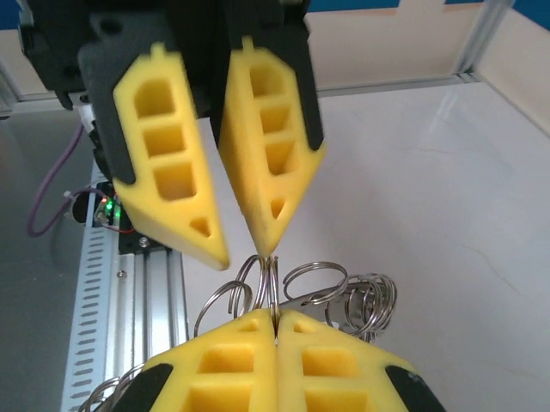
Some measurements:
Give me the depth of pixel [241, 114]. I need it in centimetres.
Answer: about 10.7 cm
Measure how far pixel [253, 113] and pixel [32, 307] are from each other. I need it in centimetres.
Answer: about 43.3 cm
I want the depth gap: how far behind pixel [298, 124] is pixel [395, 151], in centimetres?
Answer: about 49.4 cm
i need the depth for pixel [130, 17]
I need it in centimetres.
Answer: about 9.5 cm
What's the depth of pixel [253, 113] in this frame, in centimetres?
Answer: about 10.4 cm
Work out how far pixel [363, 249] is from the camera's viewpoint. I need it in centimetres.
Answer: about 46.9 cm
How far from the camera would you say pixel [32, 307] is, in centimetres?
Answer: about 39.7 cm
